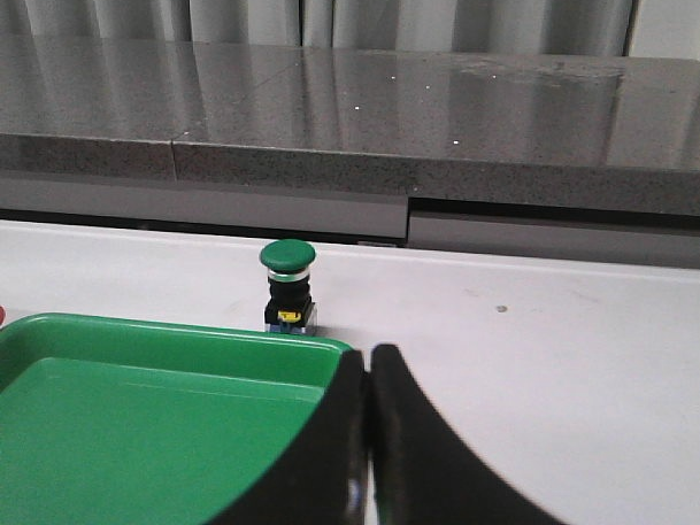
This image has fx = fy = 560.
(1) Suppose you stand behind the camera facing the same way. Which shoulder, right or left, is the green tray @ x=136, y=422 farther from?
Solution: right
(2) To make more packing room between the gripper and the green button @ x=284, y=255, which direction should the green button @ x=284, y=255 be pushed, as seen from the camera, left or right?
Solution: left
